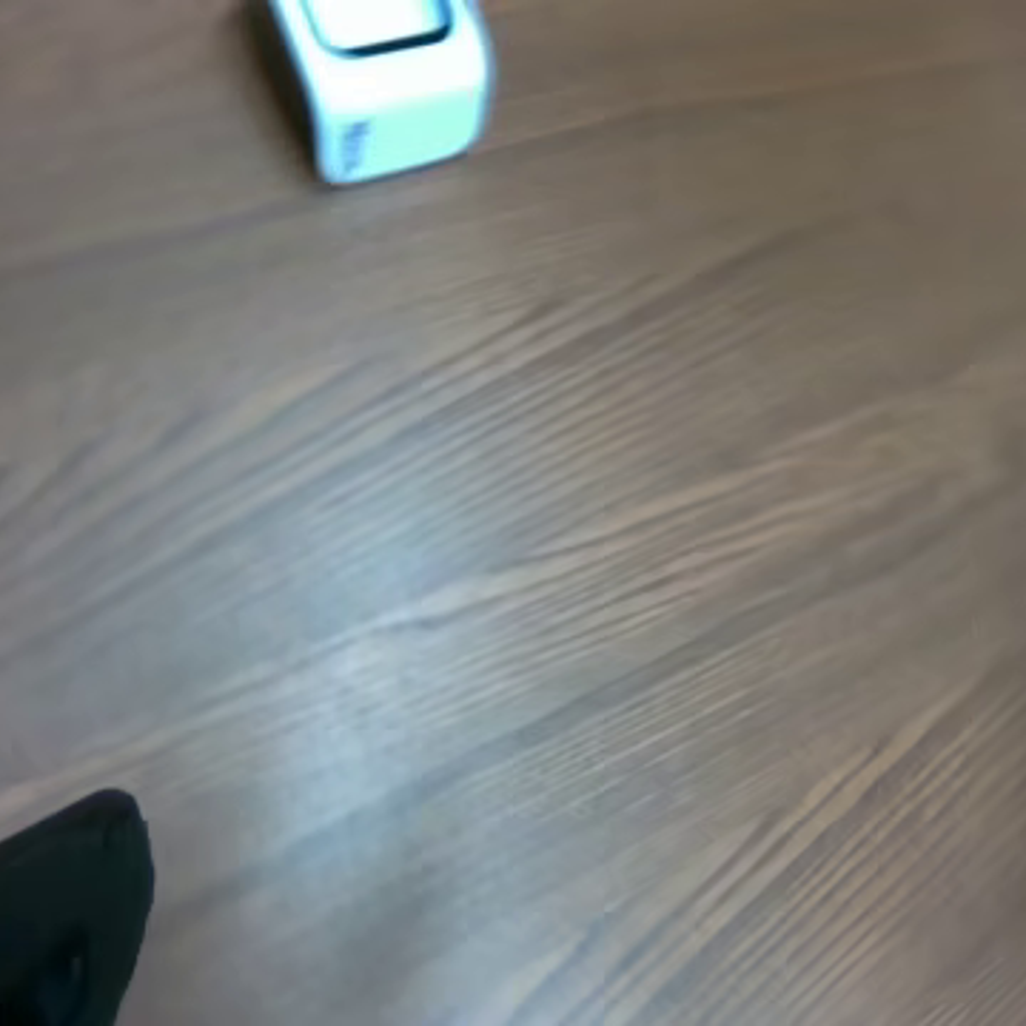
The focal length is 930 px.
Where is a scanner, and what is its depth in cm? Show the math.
Position in the image: (377, 81)
Edge pixels: (305, 95), (488, 43)
Size in the image = √((488 − 305)² + (95 − 43)²) = 190 px
Physical size ≈ 9.4 cm
Distance from the camera = focal length × physical size / size in the image = 930 × 9.4 / 190 = 46.0 cm
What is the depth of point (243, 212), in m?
0.450
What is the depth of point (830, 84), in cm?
61.0
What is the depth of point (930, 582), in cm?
52.0
